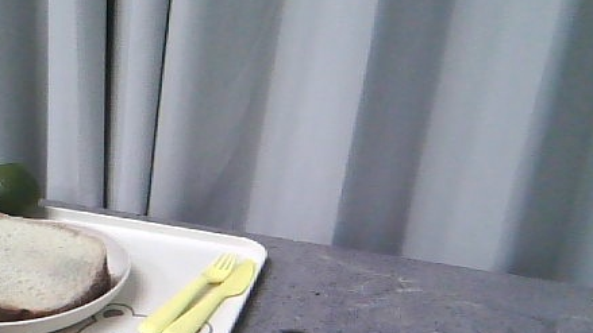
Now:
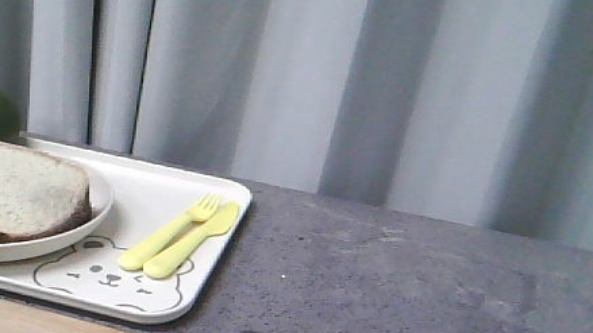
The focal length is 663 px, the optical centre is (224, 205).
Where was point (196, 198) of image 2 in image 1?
[212, 259]
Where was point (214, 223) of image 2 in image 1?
[230, 283]
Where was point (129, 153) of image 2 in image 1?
[144, 214]
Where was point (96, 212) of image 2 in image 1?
[115, 280]
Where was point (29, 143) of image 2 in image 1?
[48, 213]
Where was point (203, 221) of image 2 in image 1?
[219, 282]
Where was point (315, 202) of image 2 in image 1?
[330, 255]
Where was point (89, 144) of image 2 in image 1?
[106, 208]
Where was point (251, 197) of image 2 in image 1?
[266, 254]
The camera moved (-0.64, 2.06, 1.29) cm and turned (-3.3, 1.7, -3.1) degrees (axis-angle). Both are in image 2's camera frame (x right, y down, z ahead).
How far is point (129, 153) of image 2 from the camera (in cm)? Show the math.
Match in image 1: (144, 214)
Lens distortion: small
Corrected for the turn = (144, 214) rotated by (3.3, -1.7, 3.1) degrees = (125, 171)
Parallax in y = 171 - 153 = 18 px
Pixels from centre = 171 - 205 = -34 px
Depth = (focal length × move down - pixels from centre × move ahead) / parallax = (663 × 2.06 - (-34) × 1.29) / 18 = (1365.78 - (-43.86)) / 18 = 1409.64 / 18 = 78.3 cm
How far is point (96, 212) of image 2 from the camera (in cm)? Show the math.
Match in image 1: (115, 280)
Lens distortion: small
Corrected for the turn = (115, 280) rotated by (3.3, -1.7, 3.1) degrees = (92, 235)
Parallax in y = 235 - 212 = 23 px
Pixels from centre = 235 - 205 = 30 px
Depth = (focal length × move down - pixels from centre × move ahead) / parallax = (663 × 2.06 - 30 × 1.29) / 23 = (1365.78 - 38.7) / 23 = 1327.08 / 23 = 57.7 cm
